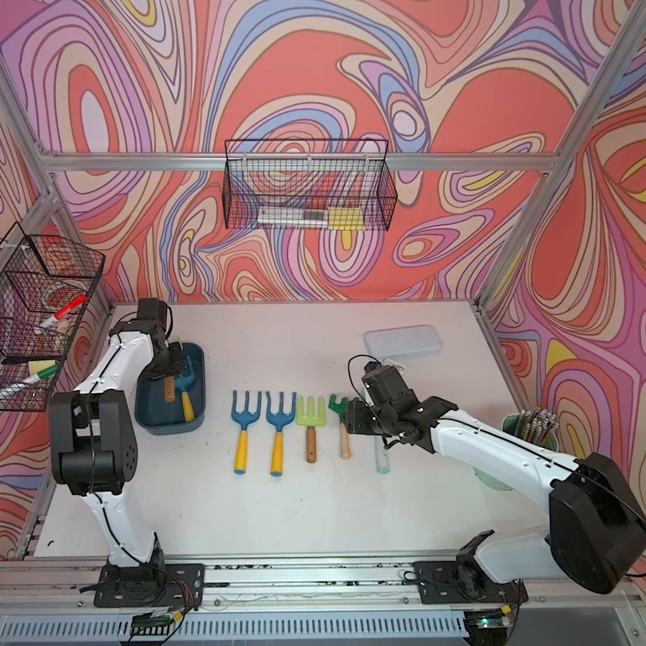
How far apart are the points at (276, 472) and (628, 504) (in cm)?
59.6
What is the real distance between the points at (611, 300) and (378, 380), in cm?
52.2
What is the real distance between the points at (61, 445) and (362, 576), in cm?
61.8
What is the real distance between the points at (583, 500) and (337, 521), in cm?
49.7
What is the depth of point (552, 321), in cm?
95.8
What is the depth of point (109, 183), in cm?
96.8
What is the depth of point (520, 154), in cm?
92.0
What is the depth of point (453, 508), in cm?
84.4
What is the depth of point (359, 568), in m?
0.784
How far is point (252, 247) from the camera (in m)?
1.115
